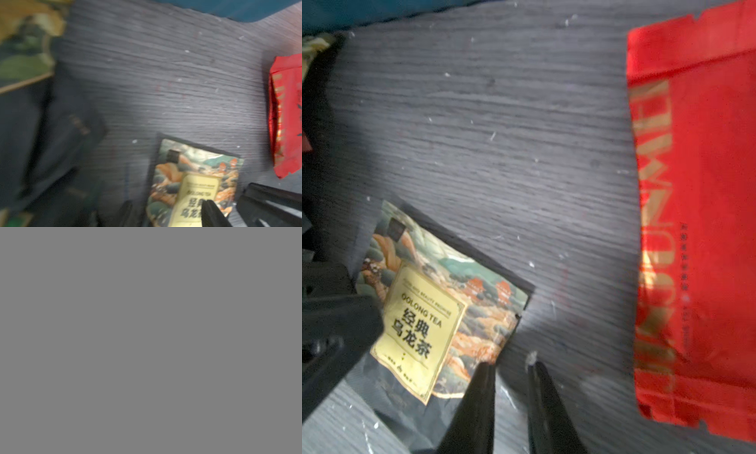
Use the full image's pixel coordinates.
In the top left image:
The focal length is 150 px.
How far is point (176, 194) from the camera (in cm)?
10.7
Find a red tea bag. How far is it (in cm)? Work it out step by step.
Position in the image: (289, 113)
Opposite edges: (290, 55), (290, 173)
Apparent size = 173 − 55 = 118 px
True size ≈ 10.4 cm
Depth = focal length × true size ÷ apparent size = 150 × 10.4 ÷ 118 = 13.2 cm
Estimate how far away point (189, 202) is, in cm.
11.2
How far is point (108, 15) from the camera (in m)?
0.082
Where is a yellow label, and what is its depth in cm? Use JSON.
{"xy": [193, 193], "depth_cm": 11.2}
